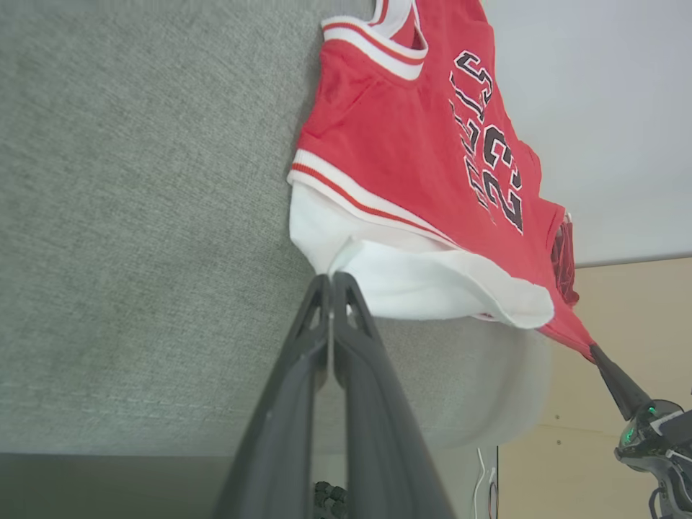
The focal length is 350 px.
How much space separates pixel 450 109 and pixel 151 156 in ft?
0.731

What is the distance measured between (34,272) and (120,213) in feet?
0.110

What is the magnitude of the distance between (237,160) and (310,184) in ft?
0.127

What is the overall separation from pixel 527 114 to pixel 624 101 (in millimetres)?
182

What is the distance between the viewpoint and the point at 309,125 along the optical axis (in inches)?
7.46

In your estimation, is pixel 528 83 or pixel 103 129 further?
pixel 528 83

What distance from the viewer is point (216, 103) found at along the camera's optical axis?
155mm

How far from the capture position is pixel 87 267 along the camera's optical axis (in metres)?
0.112

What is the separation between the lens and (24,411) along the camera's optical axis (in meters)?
0.101

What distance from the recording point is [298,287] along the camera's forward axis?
18.2 cm

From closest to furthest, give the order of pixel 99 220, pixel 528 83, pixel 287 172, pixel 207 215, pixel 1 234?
pixel 1 234, pixel 99 220, pixel 207 215, pixel 287 172, pixel 528 83

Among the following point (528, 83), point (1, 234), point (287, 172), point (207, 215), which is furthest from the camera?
point (528, 83)

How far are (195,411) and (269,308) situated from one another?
56mm

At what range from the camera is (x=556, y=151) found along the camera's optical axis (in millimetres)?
858

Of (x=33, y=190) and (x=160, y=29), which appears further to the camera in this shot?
(x=160, y=29)

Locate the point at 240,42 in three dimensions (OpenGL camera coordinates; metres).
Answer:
(-0.051, 0.105, -0.167)

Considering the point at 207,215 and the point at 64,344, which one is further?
the point at 207,215

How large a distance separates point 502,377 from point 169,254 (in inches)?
16.16

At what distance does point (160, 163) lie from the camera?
13.5cm

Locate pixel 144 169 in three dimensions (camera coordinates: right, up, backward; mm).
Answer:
(-77, 35, -130)

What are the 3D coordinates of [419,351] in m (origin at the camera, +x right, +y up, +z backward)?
(0.059, -0.073, -0.278)

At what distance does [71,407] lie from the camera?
0.360 feet

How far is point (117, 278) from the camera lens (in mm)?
119
